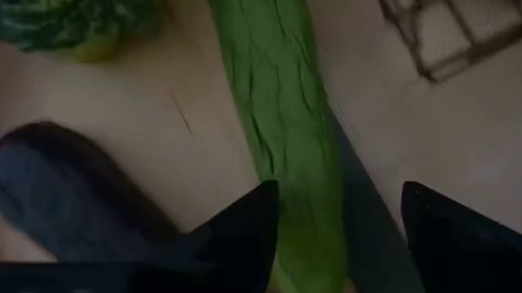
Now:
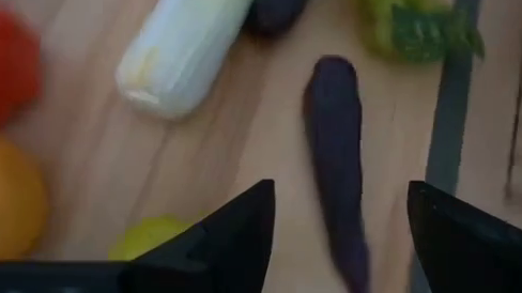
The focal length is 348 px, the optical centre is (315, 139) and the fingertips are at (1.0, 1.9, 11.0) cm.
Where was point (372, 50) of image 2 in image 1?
[100, 59]
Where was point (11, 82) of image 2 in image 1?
out of view
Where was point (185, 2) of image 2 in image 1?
out of view
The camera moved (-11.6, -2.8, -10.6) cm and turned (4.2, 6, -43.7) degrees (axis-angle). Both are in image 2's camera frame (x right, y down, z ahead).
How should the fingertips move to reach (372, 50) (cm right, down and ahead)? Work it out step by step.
Same point in image 1: (100, 59)
Lens distortion: small
Corrected for the turn = (100, 59) rotated by (-4.2, -6, 43.7) degrees = (169, -63)
Shift in x = 169 - 372 = -203 px
Pixels from centre = 169 - 315 = -146 px
Depth = (focal length * move right - pixels from centre * move ahead) / shift = (348 * (-11.6) - (-146) * (-10.6)) / (-203) = (-4036.8 - 1547.6) / (-203) = -5584.4 / (-203) = 27.5 cm
Right of the camera = (x - centre x) * depth / focal length = (372 - 315) * 27.5 / 348 = 4.5 cm
Down from the camera = (y - centre y) * depth / focal length = (50 - 139) * 27.5 / 348 = -7.0 cm
From the fingertips = (right, down, depth) - fingertips = (4.5, -7.0, 27.5) - (1.0, 1.9, 11.0) = (3.5, -8.9, 16.5) cm
Between the fingers? no
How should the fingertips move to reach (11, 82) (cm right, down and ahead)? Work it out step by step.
Same point in image 1: out of view, so can't triangulate
Depth by eye: about 18.6 cm
Right of the camera: about -16.5 cm
Down from the camera: about -3.1 cm
From the fingertips = (right, down, depth) - fingertips = (-16.5, -3.1, 18.6) - (1.0, 1.9, 11.0) = (-17.5, -5.0, 7.6) cm
Between the fingers? no
